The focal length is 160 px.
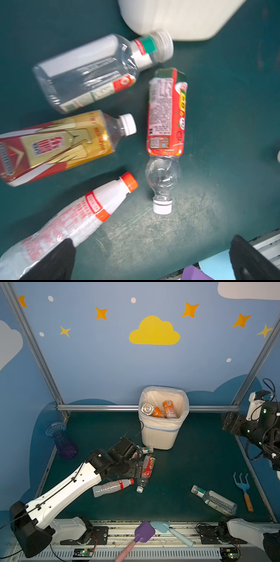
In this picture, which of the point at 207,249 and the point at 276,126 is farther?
the point at 276,126

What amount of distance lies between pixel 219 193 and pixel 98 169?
0.235 m

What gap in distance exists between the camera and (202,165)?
29.4 cm

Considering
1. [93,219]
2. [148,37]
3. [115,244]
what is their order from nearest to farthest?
[93,219], [148,37], [115,244]

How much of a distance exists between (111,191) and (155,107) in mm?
137

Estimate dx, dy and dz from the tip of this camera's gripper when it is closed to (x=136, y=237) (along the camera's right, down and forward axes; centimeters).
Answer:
(-1.1, 10.6, 18.2)

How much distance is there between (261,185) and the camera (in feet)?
1.003

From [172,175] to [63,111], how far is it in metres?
0.190

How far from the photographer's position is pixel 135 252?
27.0cm

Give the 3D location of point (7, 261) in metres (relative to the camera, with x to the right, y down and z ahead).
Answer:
(-0.174, 0.150, 0.208)

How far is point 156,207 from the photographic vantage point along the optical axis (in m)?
0.244

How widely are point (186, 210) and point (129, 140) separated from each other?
164mm

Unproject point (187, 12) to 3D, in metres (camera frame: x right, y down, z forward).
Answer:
(0.067, -0.165, 0.225)

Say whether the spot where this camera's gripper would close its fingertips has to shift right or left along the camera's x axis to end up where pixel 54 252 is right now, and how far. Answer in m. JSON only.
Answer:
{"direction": "left", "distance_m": 0.048}

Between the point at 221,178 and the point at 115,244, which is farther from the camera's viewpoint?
the point at 221,178

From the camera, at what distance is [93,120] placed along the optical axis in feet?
0.720

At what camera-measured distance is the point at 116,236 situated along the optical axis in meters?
0.269

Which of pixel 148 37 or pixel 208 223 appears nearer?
pixel 148 37

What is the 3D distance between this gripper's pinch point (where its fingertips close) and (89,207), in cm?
16.0

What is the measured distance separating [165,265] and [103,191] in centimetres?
18.2

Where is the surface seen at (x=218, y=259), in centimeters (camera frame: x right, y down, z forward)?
(15.5, 21.9, 28.3)

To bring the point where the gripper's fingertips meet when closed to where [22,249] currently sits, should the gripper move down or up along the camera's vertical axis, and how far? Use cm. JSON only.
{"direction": "down", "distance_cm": 8.1}

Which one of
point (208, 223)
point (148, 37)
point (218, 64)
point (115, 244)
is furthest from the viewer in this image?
point (218, 64)

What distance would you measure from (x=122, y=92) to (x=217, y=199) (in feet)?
0.864

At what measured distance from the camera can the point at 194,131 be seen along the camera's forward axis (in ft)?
0.973

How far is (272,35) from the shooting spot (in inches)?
12.96

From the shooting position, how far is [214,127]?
0.302 m
